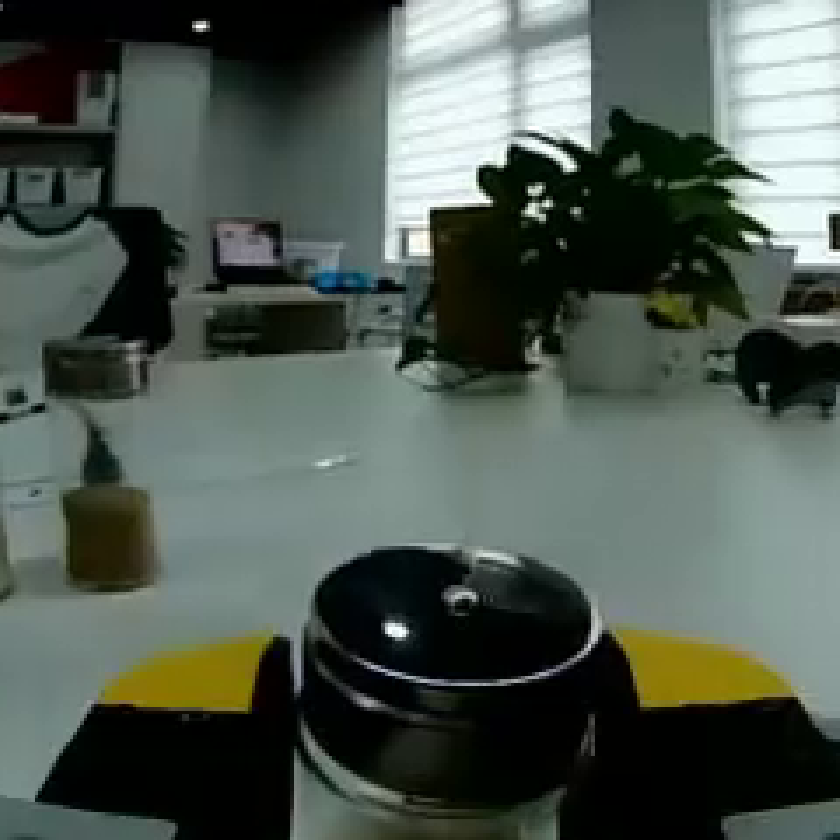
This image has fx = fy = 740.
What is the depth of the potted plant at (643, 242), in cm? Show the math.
Physical span ~ 29.7 cm
Edge pixels: (521, 287), (738, 208)
Apparent span = sqrt((738 - 521)**2 + (287 - 208)**2) = 231 px
Distance from the camera = focal length * physical span / apparent span = 740 * 29.7 / 231 = 95.1 cm
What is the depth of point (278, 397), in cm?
84.9
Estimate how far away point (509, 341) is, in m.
1.088
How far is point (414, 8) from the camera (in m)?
4.288
